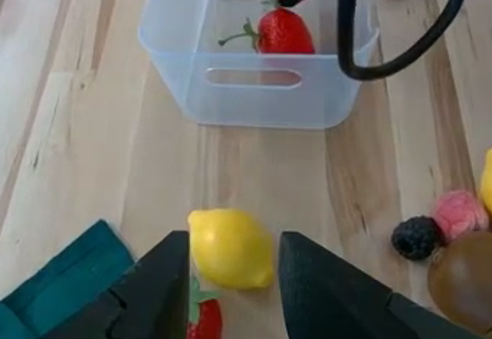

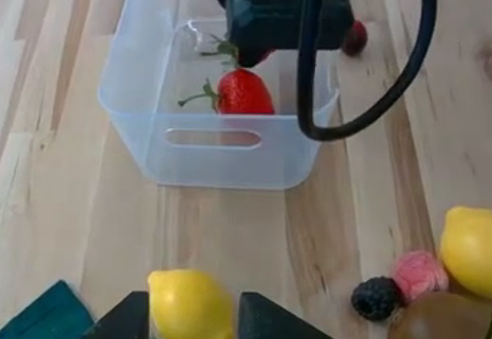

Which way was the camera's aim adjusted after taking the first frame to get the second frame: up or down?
Up

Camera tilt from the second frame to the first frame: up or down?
Down

